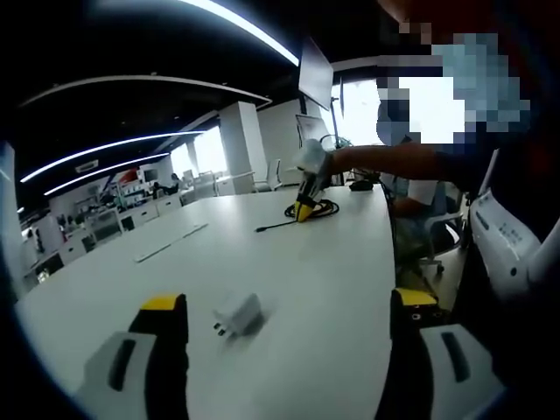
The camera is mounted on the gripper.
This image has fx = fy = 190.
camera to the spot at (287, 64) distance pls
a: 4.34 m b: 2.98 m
b
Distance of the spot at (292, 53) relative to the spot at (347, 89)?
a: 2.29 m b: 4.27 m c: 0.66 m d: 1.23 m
a
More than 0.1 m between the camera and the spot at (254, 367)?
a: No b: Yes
b
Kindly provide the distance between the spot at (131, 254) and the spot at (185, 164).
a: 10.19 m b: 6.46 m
b
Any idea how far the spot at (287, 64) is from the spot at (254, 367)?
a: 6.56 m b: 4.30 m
b
